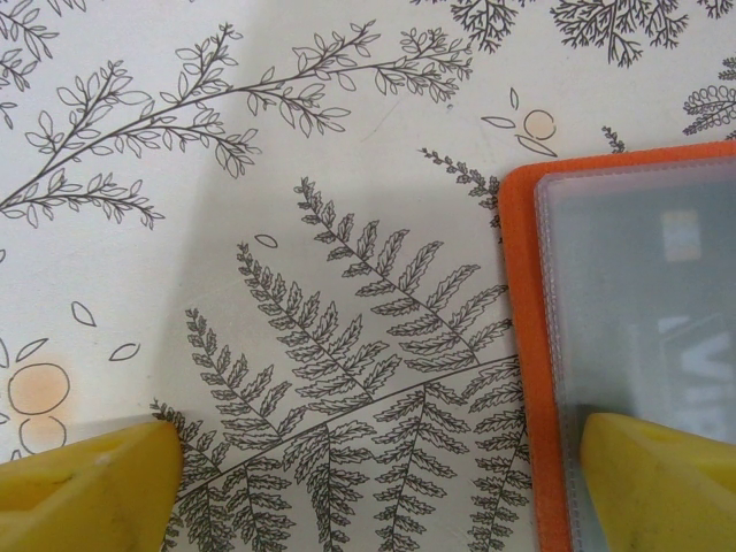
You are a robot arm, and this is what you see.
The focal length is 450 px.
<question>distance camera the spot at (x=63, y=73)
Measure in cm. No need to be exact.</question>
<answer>~10 cm</answer>
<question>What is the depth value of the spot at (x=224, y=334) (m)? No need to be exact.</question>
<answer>~0.10 m</answer>
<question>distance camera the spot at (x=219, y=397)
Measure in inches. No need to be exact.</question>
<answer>~4 in</answer>
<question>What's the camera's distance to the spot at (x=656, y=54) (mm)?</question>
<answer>~106 mm</answer>
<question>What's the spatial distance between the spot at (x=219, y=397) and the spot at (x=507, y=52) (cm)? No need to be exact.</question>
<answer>~10 cm</answer>
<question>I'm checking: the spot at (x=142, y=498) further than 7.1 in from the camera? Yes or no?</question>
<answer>no</answer>
